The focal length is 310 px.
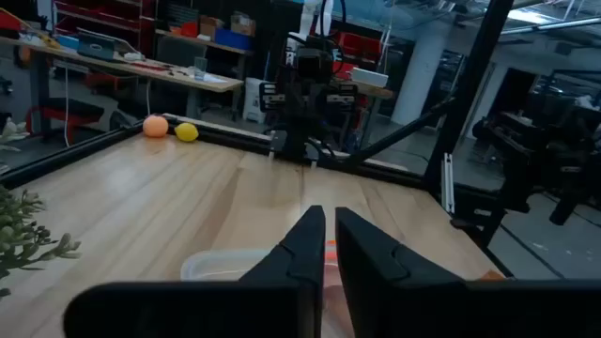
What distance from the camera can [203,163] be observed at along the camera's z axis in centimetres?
62.3

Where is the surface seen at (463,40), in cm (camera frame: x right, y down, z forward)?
(263.1, -213.8, 492.2)

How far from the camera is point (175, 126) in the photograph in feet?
2.529

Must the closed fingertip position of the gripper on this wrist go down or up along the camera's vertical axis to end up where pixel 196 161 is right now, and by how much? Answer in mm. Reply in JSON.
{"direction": "up", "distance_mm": 41}

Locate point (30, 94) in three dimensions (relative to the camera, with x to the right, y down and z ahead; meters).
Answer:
(-2.152, -0.613, 2.383)

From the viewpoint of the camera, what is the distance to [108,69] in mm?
2065

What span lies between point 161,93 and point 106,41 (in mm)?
539

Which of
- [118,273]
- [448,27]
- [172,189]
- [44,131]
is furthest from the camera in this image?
[448,27]

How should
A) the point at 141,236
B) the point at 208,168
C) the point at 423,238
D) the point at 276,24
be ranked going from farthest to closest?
the point at 276,24 → the point at 208,168 → the point at 423,238 → the point at 141,236

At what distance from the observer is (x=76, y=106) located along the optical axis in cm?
241.4

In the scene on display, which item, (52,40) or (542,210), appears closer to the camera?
(52,40)

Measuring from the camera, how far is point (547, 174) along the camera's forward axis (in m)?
0.745

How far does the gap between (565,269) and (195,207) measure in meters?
2.976

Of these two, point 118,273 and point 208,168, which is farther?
point 208,168

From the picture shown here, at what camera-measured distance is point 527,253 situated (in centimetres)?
242.3

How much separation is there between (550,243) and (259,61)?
13.512 ft

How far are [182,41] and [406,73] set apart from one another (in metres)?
3.742

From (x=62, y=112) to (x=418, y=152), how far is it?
4369 millimetres

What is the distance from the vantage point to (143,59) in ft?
7.859

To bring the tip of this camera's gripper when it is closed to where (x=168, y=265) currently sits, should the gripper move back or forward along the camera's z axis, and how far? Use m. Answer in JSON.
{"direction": "forward", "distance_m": 0.226}

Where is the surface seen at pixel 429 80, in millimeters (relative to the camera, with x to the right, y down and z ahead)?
(2135, -1534, 5075)

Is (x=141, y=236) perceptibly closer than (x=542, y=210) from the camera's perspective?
Yes

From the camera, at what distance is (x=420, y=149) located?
4.907m

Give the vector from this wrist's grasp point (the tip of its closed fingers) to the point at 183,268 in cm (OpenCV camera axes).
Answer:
(-10.4, 5.8, 13.1)

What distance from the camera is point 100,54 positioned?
1951 mm

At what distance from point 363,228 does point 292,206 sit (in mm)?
456

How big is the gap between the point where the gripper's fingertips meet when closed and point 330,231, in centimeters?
39.1
